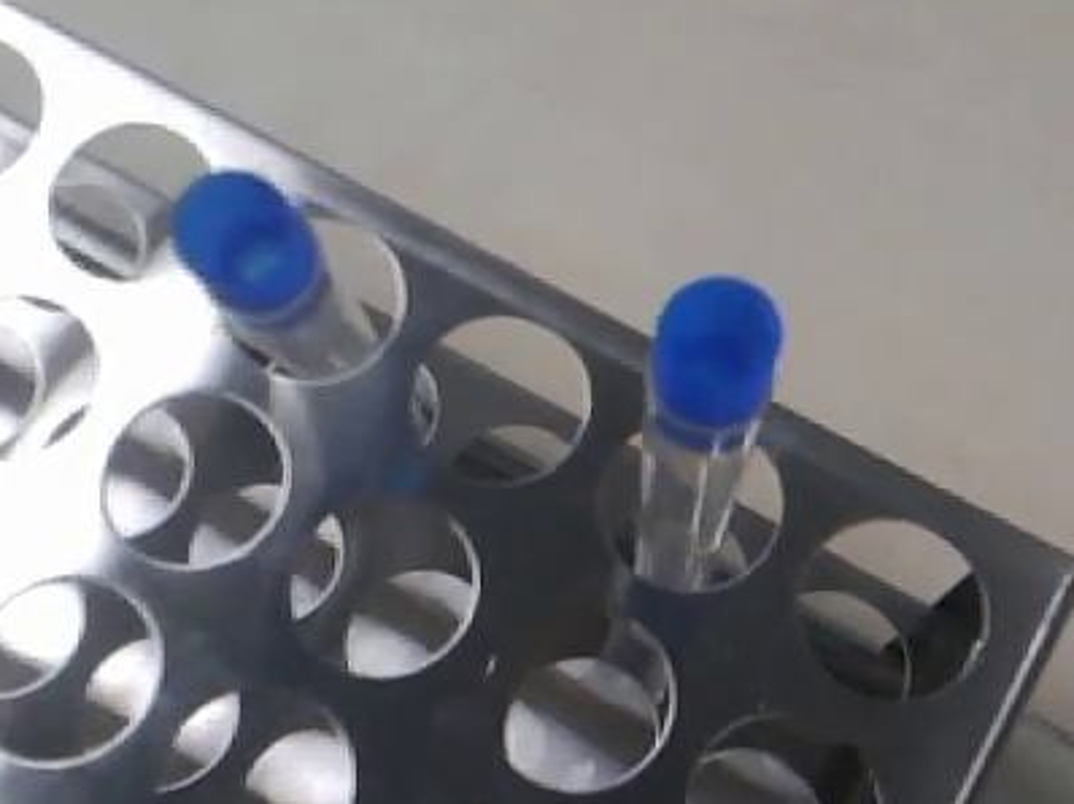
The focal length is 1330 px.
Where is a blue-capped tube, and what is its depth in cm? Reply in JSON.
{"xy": [716, 333], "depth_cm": 12.1}
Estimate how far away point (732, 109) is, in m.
0.268
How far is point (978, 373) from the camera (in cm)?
25.3
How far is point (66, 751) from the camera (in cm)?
15.0
